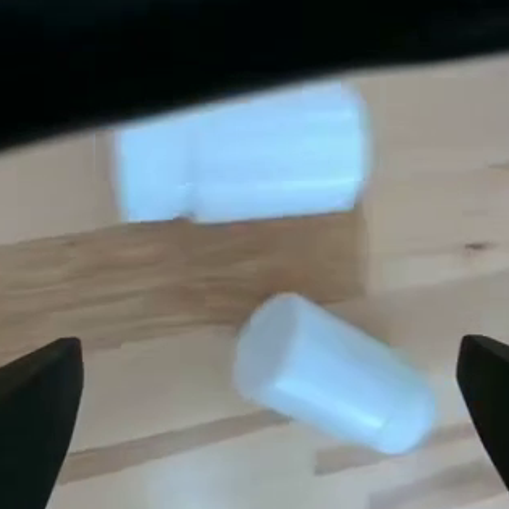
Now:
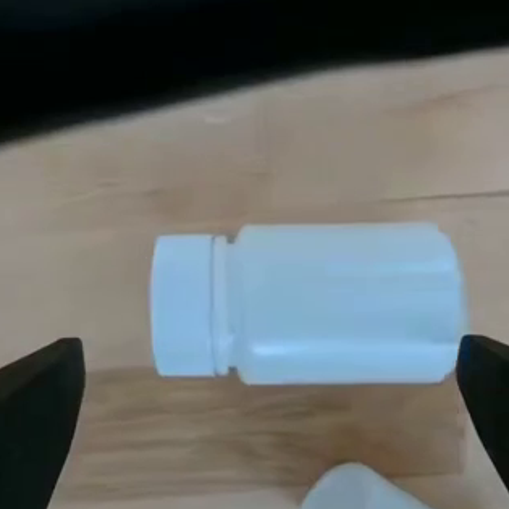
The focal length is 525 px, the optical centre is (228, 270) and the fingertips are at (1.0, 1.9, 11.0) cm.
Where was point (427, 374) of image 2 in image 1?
[335, 201]
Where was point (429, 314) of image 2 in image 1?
[336, 156]
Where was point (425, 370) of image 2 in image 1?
[333, 199]
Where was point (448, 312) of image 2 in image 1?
[349, 150]
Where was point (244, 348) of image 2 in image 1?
[196, 189]
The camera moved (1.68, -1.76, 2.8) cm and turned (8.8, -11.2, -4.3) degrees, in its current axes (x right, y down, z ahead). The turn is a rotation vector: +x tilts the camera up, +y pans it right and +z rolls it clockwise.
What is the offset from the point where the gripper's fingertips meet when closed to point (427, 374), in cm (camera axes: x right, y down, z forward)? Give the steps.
Same point in image 1: (335, 201)
Lens distortion: small
With the camera's turn undone = (335, 201) rotated by (-8.8, 11.2, 4.3) degrees = (449, 293)
Shift in y = 293 - 374 = -81 px
Pixels from centre = 293 - 270 = 23 px
Depth = (focal length · move down - pixels from centre · move ahead) / shift = (525 · (-1.76) - 23 · 2.8) / (-81) = (-924 - 64.4) / (-81) = -988.4 / (-81) = 12.2 cm
Right of the camera = (x - centre x) · depth / focal length = (427 - 228) · 12.2 / 525 = 4.6 cm
Down from the camera = (y - centre y) · depth / focal length = (374 - 270) · 12.2 / 525 = 2.4 cm
Offset = (right, down, depth) - fingertips = (4.6, 2.4, 12.2) - (1.0, 1.9, 11.0) = (3.6, 0.5, 1.2) cm
Would the fingertips close on that exact spot? maybe
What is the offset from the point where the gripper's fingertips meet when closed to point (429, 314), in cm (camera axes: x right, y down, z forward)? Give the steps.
Same point in image 1: (336, 156)
Lens distortion: small
With the camera's turn undone = (336, 156) rotated by (-8.8, 11.2, 4.3) degrees = (451, 247)
Shift in y = 247 - 314 = -67 px
Pixels from centre = 247 - 270 = -23 px
Depth = (focal length · move down - pixels from centre · move ahead) / shift = (525 · (-1.76) - (-23) · 2.8) / (-67) = (-924 - (-64.4)) / (-67) = -859.6 / (-67) = 12.8 cm
Right of the camera = (x - centre x) · depth / focal length = (429 - 228) · 12.8 / 525 = 4.9 cm
Down from the camera = (y - centre y) · depth / focal length = (314 - 270) · 12.8 / 525 = 1.1 cm
Offset = (right, down, depth) - fingertips = (4.9, 1.1, 12.8) - (1.0, 1.9, 11.0) = (3.9, -0.8, 1.8) cm
Would the fingertips close on that exact spot? no
